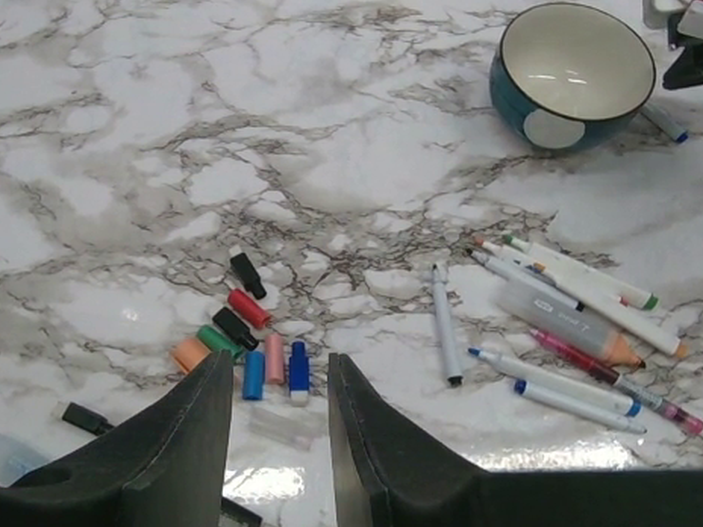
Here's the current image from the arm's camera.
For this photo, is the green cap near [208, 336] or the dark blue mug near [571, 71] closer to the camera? The green cap, I think.
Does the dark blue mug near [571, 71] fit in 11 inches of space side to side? Yes
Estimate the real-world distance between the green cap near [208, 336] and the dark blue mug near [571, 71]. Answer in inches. About 14.3 inches.
